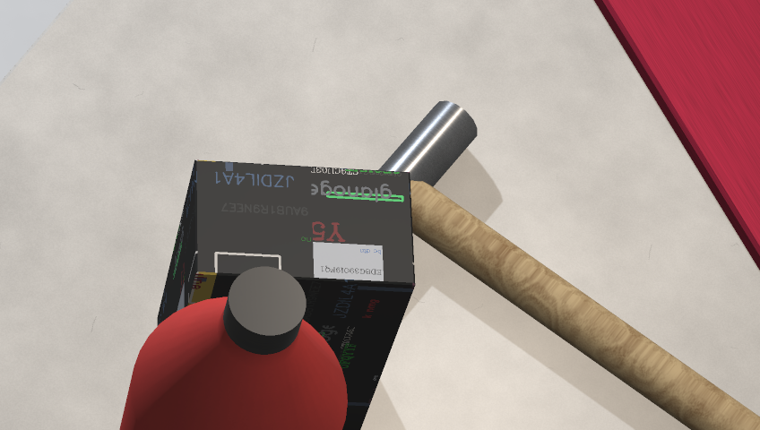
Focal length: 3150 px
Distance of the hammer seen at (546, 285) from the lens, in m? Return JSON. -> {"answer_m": 1.56}
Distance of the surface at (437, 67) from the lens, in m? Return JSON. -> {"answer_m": 1.65}
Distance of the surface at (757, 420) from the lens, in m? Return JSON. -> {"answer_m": 1.55}
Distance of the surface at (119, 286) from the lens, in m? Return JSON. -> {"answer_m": 1.55}
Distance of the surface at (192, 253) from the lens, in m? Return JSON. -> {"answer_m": 1.40}
